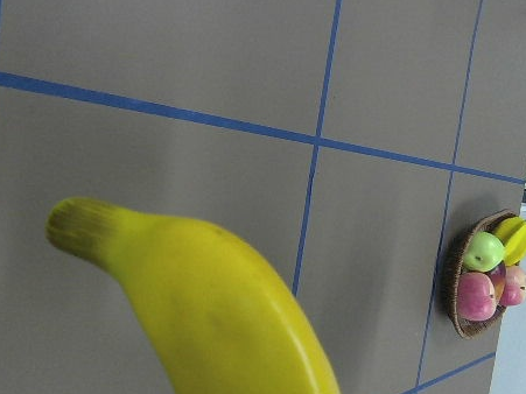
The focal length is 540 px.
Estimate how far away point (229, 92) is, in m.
0.55
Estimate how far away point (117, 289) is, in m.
0.48
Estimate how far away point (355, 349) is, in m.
0.79
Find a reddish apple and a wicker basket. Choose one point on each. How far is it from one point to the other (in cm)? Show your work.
Reddish apple: pixel (476, 295), depth ~ 91.8 cm
Wicker basket: pixel (468, 328), depth ~ 100.3 cm
Difference across the image ~ 8.2 cm
Depth difference = 100.3 - 91.8 = 8.5 cm
Total distance = sqrt(difference across the image**2 + depth difference**2) = sqrt(8.2**2 + 8.5**2) = 11.8 cm
